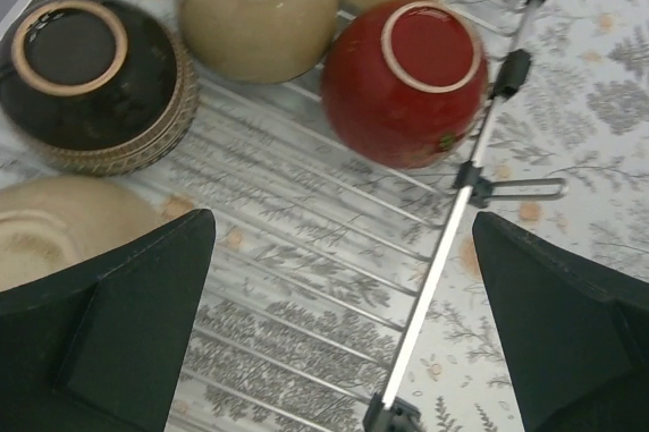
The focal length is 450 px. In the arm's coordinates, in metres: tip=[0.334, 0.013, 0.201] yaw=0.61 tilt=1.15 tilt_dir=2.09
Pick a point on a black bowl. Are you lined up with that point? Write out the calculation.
Black bowl: at (98, 84)
Spot straight below the gripper: (295, 258)
Error right in the picture ≈ -0.113 m
Error up in the picture ≈ 0.078 m
Picture right, in the arm's axes = (cos(yaw), sin(yaw)) = (cos(0.61), sin(0.61)) = (0.820, 0.573)
Picture up, in the arm's axes = (-sin(yaw), cos(yaw)) = (-0.573, 0.820)
Move = error right * picture right + error up * picture up = -0.113 * (0.820, 0.573) + 0.078 * (-0.573, 0.820) = (-0.137, -0.001) m
Goal = tip + move = (0.334, 0.013) + (-0.137, -0.001) = (0.197, 0.012) m
Length of the move = sqrt((-0.137)^2 + (-0.001)^2) = 0.137 m
Lined up (within 0.02 m)? 0.137 >= 0.02, so no
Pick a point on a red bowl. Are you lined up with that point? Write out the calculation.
Red bowl: at (405, 70)
Spot straight below the gripper: (295, 258)
Error right in the picture ≈ 0.048 m
Error up in the picture ≈ 0.098 m
Picture right, in the arm's axes = (cos(yaw), sin(yaw)) = (cos(0.61), sin(0.61)) = (0.820, 0.573)
Picture up, in the arm's axes = (-sin(yaw), cos(yaw)) = (-0.573, 0.820)
Move = error right * picture right + error up * picture up = 0.048 * (0.820, 0.573) + 0.098 * (-0.573, 0.820) = (-0.017, 0.108) m
Goal = tip + move = (0.334, 0.013) + (-0.017, 0.108) = (0.317, 0.121) m
Length of the move = sqrt((-0.017)^2 + 0.108^2) = 0.109 m
Lined up (within 0.02 m)? 0.109 >= 0.02, so no
